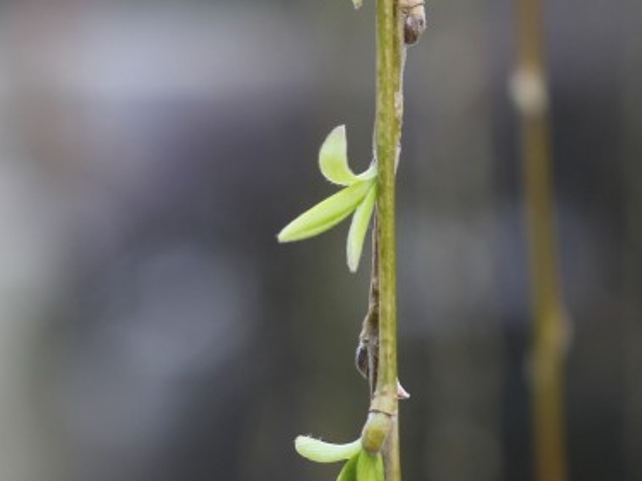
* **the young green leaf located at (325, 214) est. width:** 0.3 cm
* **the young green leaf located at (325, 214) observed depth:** 26.9 cm
